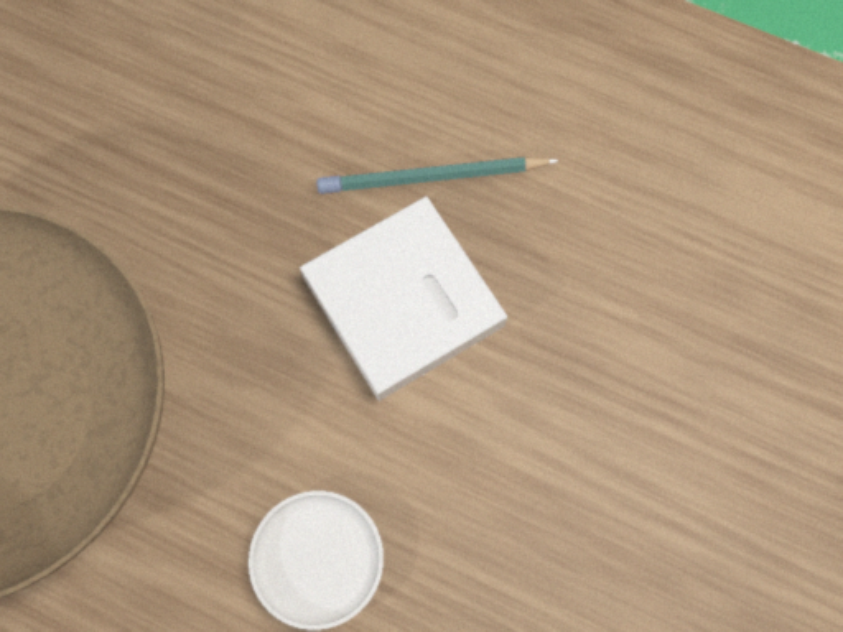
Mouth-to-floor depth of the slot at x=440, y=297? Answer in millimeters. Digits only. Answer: 4
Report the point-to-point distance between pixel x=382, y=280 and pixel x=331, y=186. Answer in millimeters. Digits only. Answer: 53
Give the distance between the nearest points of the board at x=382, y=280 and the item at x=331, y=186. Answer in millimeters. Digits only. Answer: 11
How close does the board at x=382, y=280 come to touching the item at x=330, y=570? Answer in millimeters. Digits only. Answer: 42
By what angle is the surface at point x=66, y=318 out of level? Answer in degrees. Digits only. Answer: 26
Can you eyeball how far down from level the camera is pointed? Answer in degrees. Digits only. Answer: 73
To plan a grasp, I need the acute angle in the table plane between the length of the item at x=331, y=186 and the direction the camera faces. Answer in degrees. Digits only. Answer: 82
